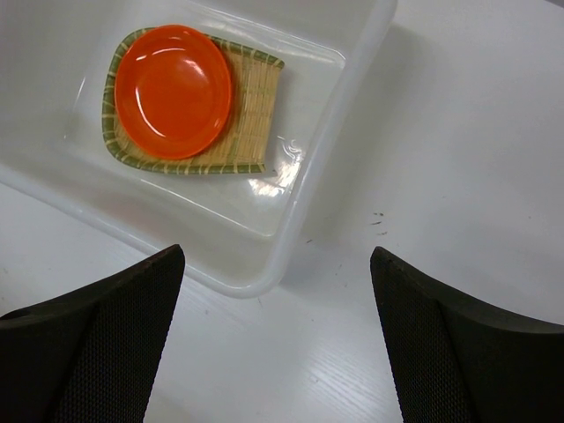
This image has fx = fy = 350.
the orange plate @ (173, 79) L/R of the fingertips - left
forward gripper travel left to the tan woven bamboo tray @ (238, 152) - 9 inches
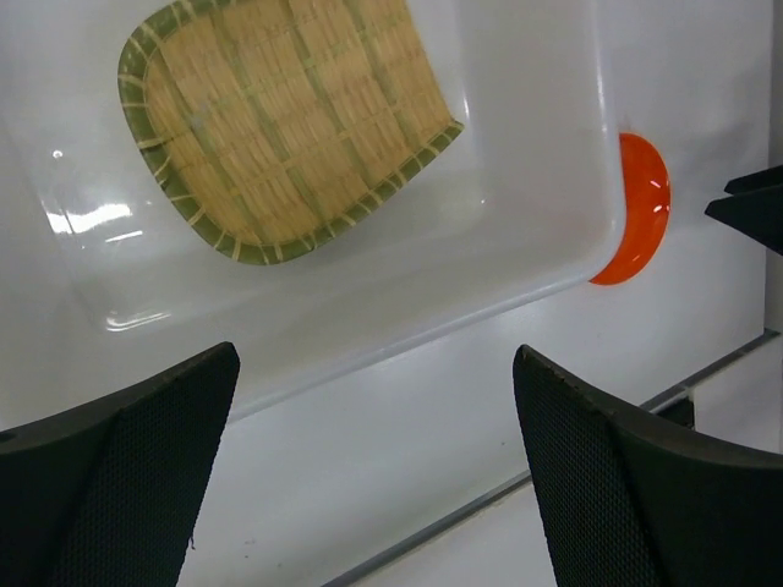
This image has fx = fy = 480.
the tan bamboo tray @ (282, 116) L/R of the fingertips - left
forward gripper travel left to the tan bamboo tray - 9 inches
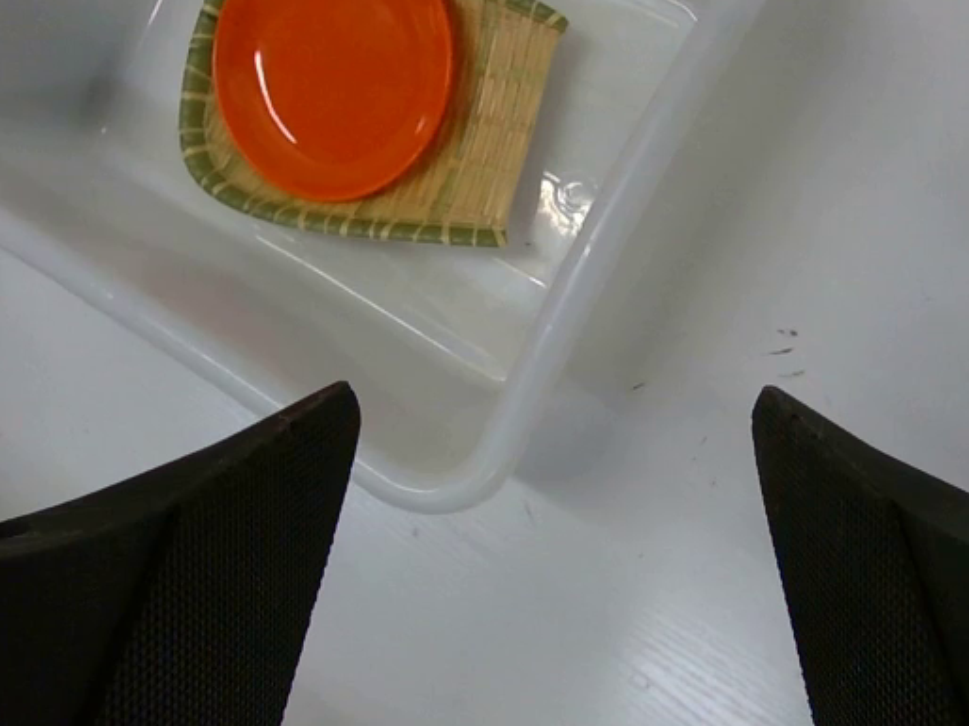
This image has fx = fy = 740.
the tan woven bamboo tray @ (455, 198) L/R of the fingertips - left
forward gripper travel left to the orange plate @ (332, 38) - 12 inches
